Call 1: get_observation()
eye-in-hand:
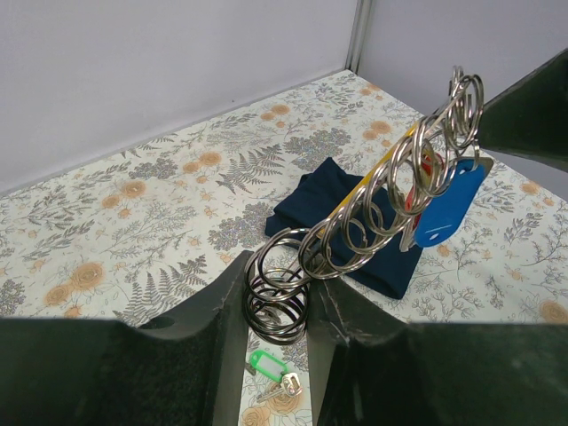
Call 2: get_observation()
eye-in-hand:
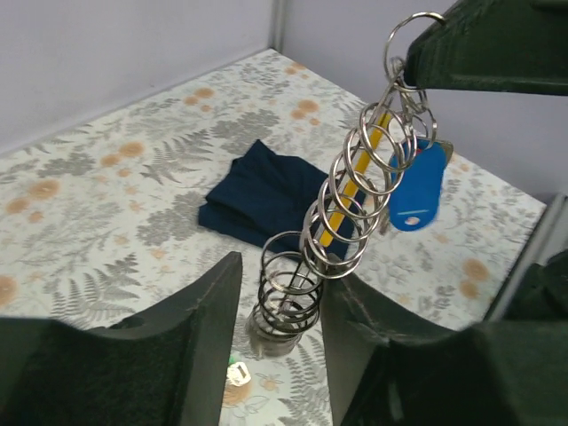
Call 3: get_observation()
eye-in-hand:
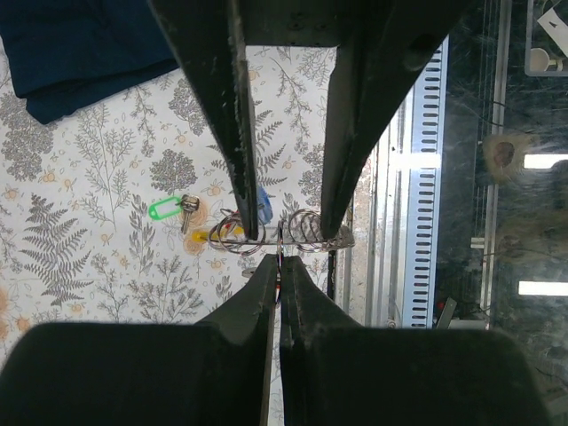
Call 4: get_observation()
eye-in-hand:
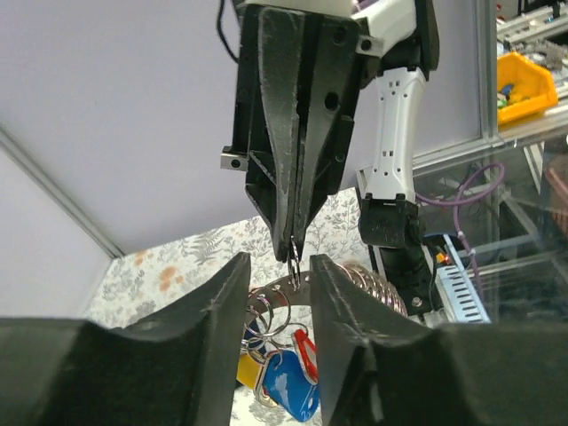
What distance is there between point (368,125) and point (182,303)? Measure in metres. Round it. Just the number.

0.74

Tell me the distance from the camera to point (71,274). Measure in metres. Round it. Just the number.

0.87

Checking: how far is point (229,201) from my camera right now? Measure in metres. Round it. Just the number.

0.90

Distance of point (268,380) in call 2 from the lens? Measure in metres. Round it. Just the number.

0.39

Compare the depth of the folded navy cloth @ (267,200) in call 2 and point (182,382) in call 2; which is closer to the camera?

point (182,382) in call 2

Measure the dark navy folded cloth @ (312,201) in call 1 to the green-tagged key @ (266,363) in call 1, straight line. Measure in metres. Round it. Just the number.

0.25

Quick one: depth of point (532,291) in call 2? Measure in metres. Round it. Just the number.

0.45

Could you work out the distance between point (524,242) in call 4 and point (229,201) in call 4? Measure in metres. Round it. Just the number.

0.64

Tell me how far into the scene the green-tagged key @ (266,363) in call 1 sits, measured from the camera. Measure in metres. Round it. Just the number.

0.41

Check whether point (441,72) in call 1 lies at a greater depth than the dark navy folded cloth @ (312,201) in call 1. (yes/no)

yes

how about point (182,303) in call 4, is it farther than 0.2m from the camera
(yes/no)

no

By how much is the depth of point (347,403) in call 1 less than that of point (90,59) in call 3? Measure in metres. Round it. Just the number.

0.36

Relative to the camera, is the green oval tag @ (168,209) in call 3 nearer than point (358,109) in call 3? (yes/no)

no

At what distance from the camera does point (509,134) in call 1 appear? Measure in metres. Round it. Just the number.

0.11

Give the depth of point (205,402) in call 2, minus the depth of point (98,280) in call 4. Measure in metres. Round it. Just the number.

-0.86

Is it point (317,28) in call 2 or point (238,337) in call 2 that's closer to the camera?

point (238,337) in call 2

